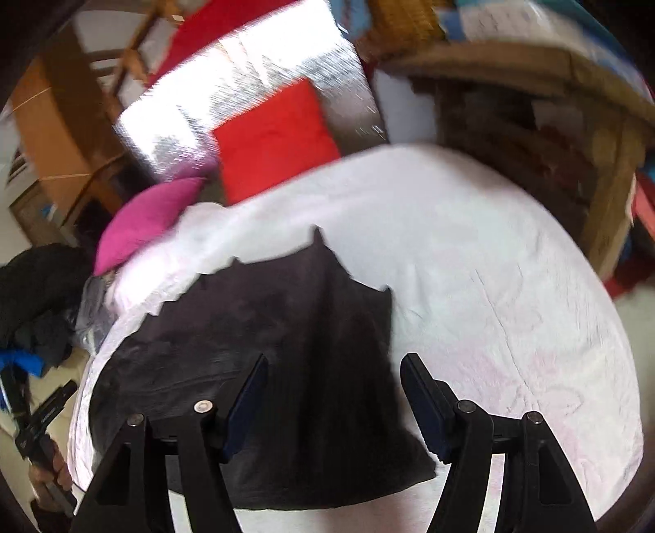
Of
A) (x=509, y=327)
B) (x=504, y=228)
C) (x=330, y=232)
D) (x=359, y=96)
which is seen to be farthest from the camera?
(x=359, y=96)

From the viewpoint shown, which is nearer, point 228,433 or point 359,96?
point 228,433

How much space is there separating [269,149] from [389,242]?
58.4 cm

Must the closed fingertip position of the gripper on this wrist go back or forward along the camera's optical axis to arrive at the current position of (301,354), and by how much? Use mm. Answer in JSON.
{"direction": "forward", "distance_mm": 55}

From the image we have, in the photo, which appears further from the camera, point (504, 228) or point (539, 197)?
point (539, 197)

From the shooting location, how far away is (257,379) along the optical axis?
0.329ft

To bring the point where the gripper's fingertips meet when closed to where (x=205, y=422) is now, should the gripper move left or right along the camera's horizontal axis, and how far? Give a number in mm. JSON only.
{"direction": "left", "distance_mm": 41}

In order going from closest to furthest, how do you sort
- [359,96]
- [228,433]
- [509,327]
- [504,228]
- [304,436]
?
[228,433]
[304,436]
[509,327]
[504,228]
[359,96]

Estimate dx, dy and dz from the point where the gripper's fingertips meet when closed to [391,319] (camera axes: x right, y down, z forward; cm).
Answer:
(6.0, -0.6, 12.3)

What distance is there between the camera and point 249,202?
2.073ft

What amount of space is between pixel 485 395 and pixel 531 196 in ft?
1.138

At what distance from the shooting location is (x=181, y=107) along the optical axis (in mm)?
651

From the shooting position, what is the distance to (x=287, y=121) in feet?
2.189

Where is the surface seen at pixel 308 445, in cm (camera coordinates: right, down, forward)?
(-1.5, 10.0, 13.9)

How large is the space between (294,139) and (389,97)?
0.416m

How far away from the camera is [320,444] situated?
139 millimetres

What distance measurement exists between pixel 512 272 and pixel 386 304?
152mm

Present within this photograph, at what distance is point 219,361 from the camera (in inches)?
8.39

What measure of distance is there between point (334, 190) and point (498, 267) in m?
0.355

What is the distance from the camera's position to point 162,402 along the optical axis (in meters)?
0.200

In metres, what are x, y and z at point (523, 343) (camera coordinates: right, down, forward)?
(0.177, 0.050, 0.179)

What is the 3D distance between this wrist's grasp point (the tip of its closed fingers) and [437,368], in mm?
123

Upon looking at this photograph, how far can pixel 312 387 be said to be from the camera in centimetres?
16.6

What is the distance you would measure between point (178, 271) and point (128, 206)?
37.5 cm

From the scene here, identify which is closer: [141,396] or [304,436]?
[304,436]

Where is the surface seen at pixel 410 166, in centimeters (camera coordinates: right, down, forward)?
(16.6, -25.6, 46.5)

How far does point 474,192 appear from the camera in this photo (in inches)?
13.48
